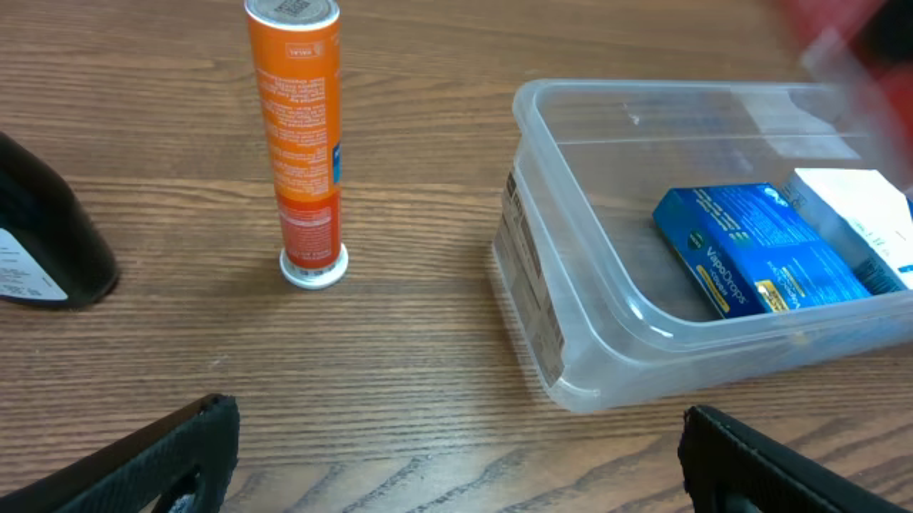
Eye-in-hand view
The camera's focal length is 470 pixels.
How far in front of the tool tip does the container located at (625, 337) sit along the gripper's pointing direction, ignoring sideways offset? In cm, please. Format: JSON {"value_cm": 6}
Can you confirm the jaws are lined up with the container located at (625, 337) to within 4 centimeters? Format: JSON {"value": false}
